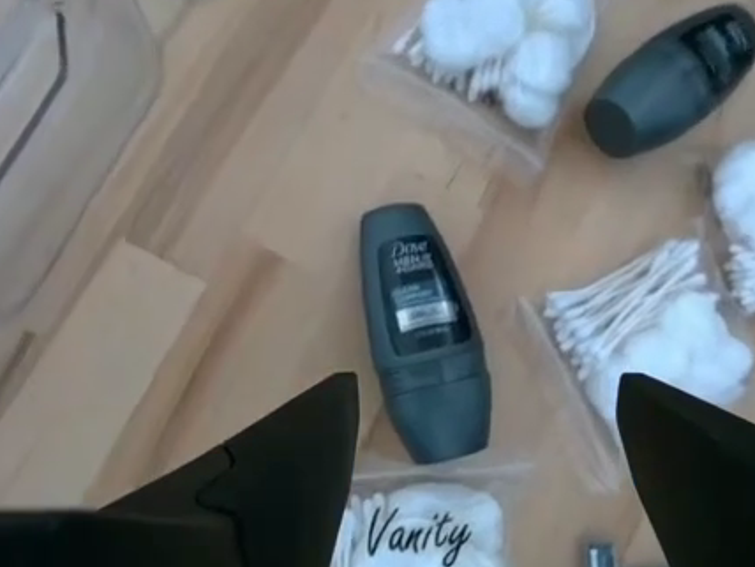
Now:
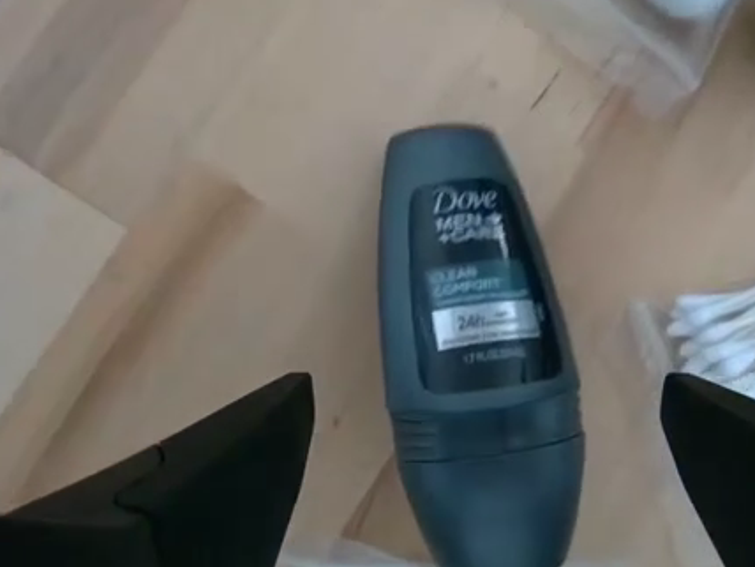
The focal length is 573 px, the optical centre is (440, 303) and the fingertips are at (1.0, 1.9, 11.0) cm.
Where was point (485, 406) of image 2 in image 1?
[429, 359]
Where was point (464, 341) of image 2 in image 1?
[414, 326]
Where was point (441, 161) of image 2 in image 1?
[393, 226]
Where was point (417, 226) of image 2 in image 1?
[383, 265]
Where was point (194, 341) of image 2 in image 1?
[254, 345]
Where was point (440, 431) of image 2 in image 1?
[404, 377]
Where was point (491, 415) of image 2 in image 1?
[433, 364]
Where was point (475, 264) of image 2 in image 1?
[418, 283]
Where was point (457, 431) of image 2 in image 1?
[414, 375]
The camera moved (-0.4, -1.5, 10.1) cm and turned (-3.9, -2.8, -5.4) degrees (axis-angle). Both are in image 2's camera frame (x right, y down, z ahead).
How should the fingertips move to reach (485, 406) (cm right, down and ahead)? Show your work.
Match in image 1: (429, 359)
Lens distortion: small
With the camera's turn undone = (429, 359) rotated by (3.9, 2.8, 5.4) degrees = (454, 320)
Disparity in y = 320 - 406 = -86 px
Pixels from centre = 320 - 303 = 17 px
Depth = (focal length * move down - pixels from centre * move ahead) / disparity = (573 * (-1.5) - 17 * 10.1) / (-86) = (-859.5 - 171.7) / (-86) = -1031.2 / (-86) = 12.0 cm
Right of the camera = (x - centre x) * depth / focal length = (485 - 440) * 12.0 / 573 = 0.9 cm
Down from the camera = (y - centre y) * depth / focal length = (406 - 303) * 12.0 / 573 = 2.2 cm
Offset = (right, down, depth) - fingertips = (0.9, 2.2, 12.0) - (1.0, 1.9, 11.0) = (-0.1, 0.3, 1.0) cm
Between the fingers? maybe
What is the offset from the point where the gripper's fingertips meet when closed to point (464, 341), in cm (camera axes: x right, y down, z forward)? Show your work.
Match in image 1: (414, 326)
Lens distortion: small
With the camera's turn undone = (414, 326) rotated by (3.9, 2.8, 5.4) degrees = (442, 286)
Disparity in y = 286 - 341 = -55 px
Pixels from centre = 286 - 303 = -17 px
Depth = (focal length * move down - pixels from centre * move ahead) / disparity = (573 * (-1.5) - (-17) * 10.1) / (-55) = (-859.5 - (-171.7)) / (-55) = -687.8 / (-55) = 12.5 cm
Right of the camera = (x - centre x) * depth / focal length = (464 - 440) * 12.5 / 573 = 0.5 cm
Down from the camera = (y - centre y) * depth / focal length = (341 - 303) * 12.5 / 573 = 0.8 cm
Offset = (right, down, depth) - fingertips = (0.5, 0.8, 12.5) - (1.0, 1.9, 11.0) = (-0.5, -1.1, 1.5) cm
Between the fingers? no
